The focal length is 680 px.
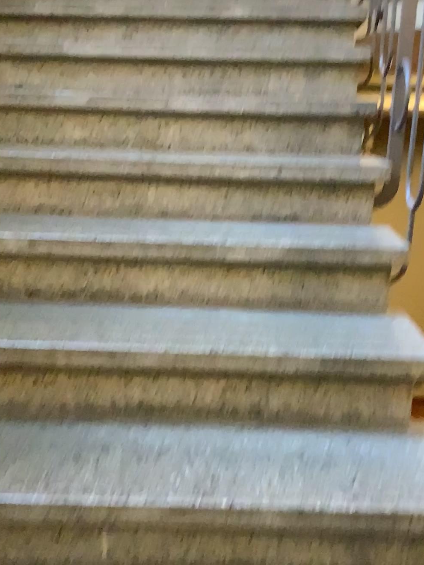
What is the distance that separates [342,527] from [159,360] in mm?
524

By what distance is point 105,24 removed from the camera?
2.71 meters

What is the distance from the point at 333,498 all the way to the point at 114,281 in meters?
0.78

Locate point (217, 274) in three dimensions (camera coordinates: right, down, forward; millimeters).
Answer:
(13, -19, 1674)

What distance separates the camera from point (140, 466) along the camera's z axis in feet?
4.15

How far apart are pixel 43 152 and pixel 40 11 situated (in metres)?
0.92

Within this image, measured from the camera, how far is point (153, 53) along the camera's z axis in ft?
8.43

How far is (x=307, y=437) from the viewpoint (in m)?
1.38

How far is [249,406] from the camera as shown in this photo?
4.64 feet

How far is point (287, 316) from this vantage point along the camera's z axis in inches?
63.6

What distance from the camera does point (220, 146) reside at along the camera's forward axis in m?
2.20

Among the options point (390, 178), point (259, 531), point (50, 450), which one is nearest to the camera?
point (259, 531)

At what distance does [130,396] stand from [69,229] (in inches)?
24.1

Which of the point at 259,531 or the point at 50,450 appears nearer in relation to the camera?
the point at 259,531

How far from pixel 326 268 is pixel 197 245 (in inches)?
12.9

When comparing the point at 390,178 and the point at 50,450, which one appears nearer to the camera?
the point at 50,450

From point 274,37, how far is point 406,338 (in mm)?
1477

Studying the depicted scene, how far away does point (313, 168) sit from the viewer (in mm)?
2029

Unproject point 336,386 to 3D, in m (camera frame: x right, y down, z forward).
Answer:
(0.26, 0.22, 1.42)

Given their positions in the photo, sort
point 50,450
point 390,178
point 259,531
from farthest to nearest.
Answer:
point 390,178 → point 50,450 → point 259,531

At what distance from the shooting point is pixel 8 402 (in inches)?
56.5

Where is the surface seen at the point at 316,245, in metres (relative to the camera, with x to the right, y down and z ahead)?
(0.26, -0.09, 1.71)
